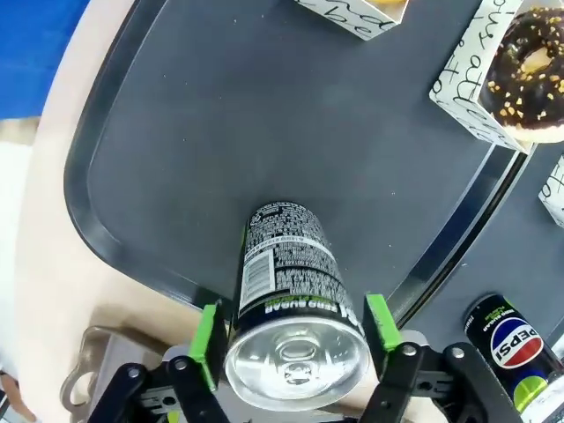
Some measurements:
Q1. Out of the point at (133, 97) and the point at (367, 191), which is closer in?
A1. point at (133, 97)

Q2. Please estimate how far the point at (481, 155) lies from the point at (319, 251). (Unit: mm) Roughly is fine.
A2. 148

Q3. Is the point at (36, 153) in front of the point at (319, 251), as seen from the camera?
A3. No.

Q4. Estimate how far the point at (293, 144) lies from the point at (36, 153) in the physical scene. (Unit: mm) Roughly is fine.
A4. 188

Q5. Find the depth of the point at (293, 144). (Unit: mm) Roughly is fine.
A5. 189

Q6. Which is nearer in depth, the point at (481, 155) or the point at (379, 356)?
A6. point at (379, 356)

